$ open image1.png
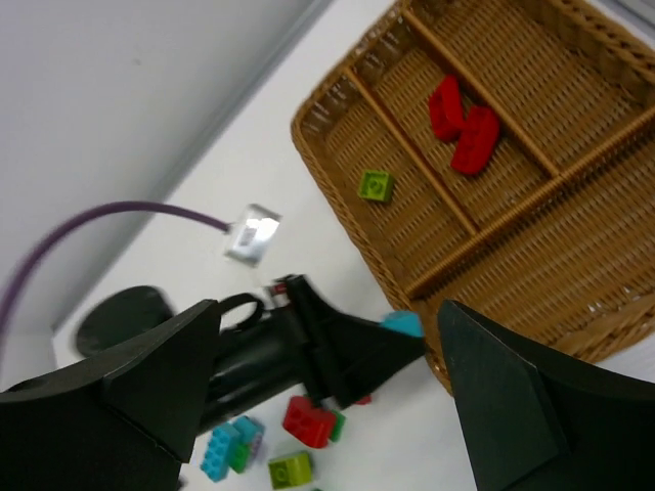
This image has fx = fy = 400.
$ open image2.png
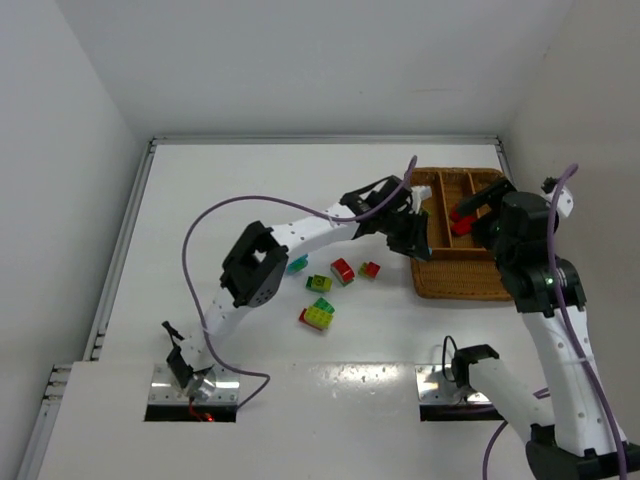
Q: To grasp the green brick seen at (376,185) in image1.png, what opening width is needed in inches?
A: 1.6
